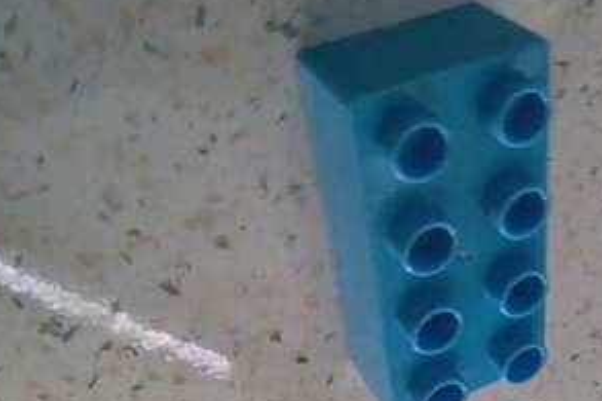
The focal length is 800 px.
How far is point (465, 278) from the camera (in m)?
0.13
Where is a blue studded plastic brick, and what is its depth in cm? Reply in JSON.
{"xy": [428, 110], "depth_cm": 10.7}
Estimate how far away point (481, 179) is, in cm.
11.9
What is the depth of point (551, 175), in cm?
15.3
